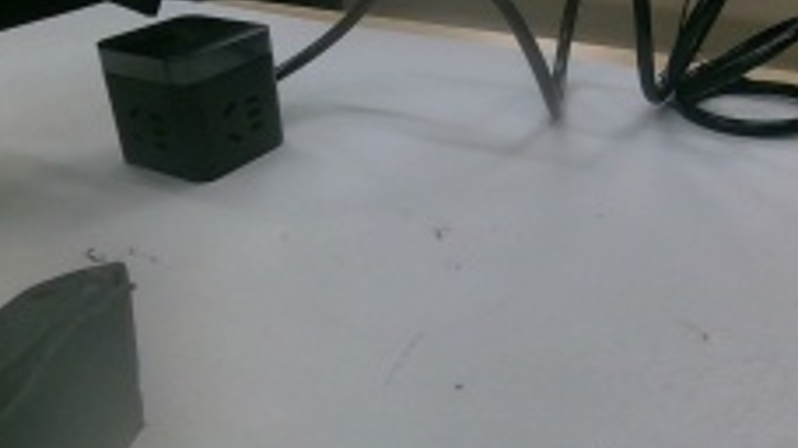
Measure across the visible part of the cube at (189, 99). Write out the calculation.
Real span ≈ 7.4 cm
Endpoints: (114, 114), (275, 82)
Apparent span = √((275 - 114)² + (114 - 82)²) = 164 px
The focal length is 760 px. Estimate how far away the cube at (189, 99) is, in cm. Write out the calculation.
Depth = focal length · real span / apparent span = 760 · 7.4 / 164 = 34.3 cm
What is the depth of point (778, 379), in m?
0.21
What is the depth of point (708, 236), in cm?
27.9
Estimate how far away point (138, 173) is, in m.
0.35
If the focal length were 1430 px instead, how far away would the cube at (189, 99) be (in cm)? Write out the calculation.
Depth = focal length · real span / apparent span = 1430 · 7.4 / 164 = 64.5 cm
